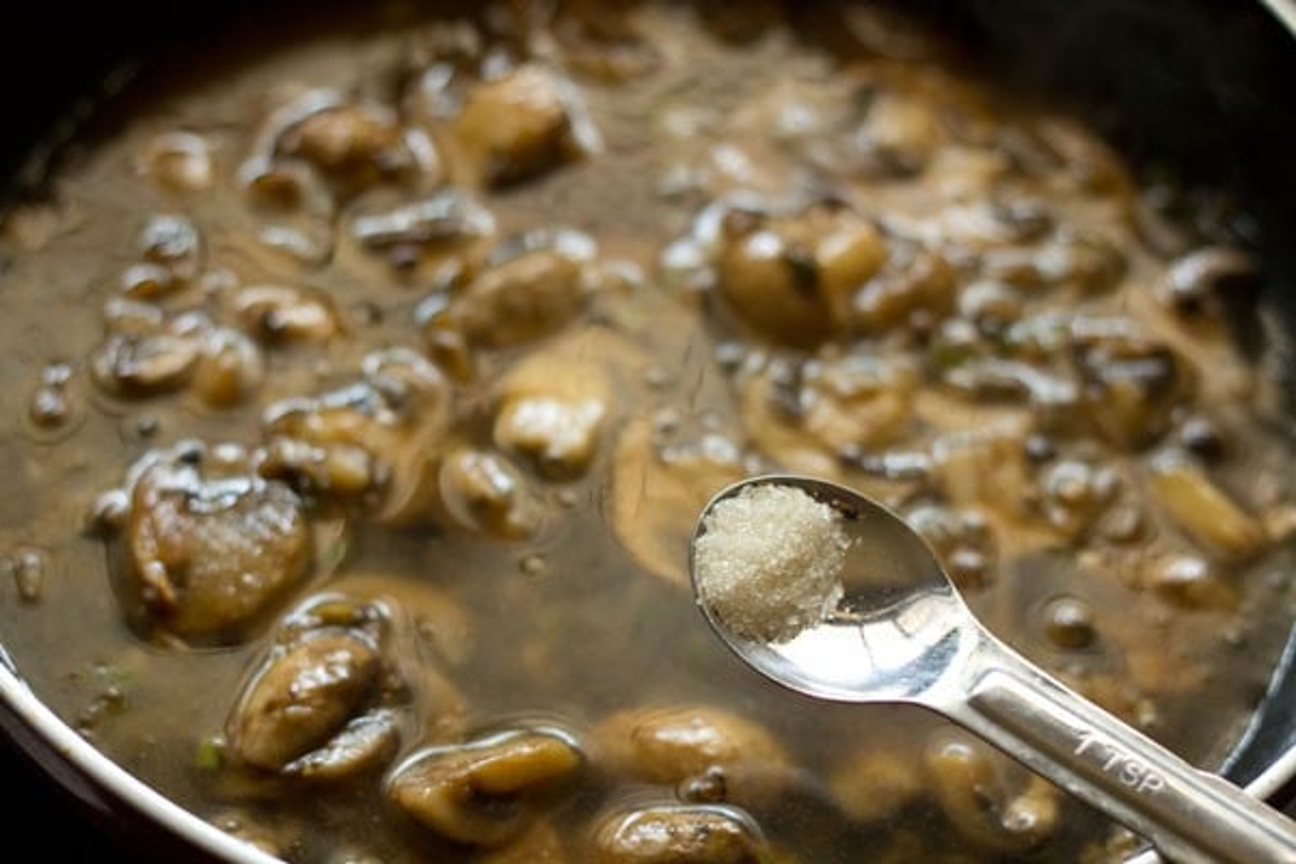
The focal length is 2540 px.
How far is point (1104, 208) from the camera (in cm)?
47.5
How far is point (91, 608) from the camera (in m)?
0.390
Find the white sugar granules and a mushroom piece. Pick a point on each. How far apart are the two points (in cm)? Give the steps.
White sugar granules: at (770, 562), depth ≈ 36.8 cm
Mushroom piece: at (210, 543), depth ≈ 39.0 cm
Gap in the image plane ≈ 8.5 cm
Depth gap = 39.0 - 36.8 = 2.2 cm
Distance = √(gap in the image plane² + depth gap²) = √(8.5² + 2.2²) = 8.8 cm
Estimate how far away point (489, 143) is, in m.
0.457
